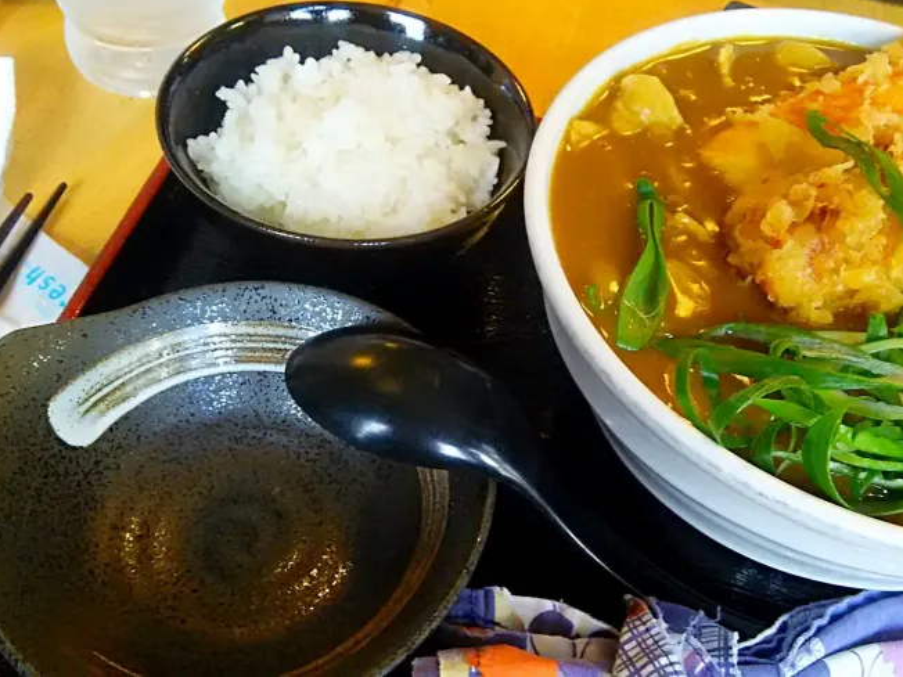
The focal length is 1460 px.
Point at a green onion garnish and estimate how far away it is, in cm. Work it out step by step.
Position in the image: (644, 276)
Edges: (636, 349), (653, 184)
Size in pixels = √((653 − 636)² + (349 − 184)²) = 166 px
True size ≈ 4.8 cm
Distance = focal length × true size / size in pixels = 1460 × 4.8 / 166 = 42.2 cm
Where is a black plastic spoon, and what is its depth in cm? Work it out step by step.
Position in the image: (428, 414)
Edges: (298, 348), (669, 578)
Size in pixels = √((669 − 298)² + (578 − 348)²) = 437 px
True size ≈ 12.8 cm
Distance = focal length × true size / size in pixels = 1460 × 12.8 / 437 = 42.8 cm
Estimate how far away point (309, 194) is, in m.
0.508
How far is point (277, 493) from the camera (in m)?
0.439
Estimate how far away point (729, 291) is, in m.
0.436
